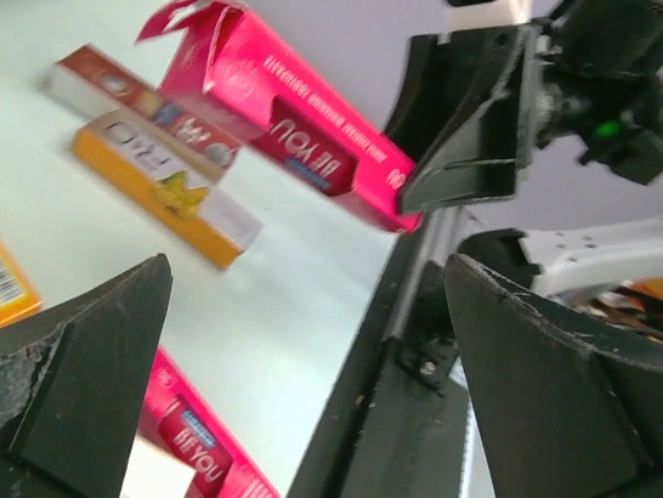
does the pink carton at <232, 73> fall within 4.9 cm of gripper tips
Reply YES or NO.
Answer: NO
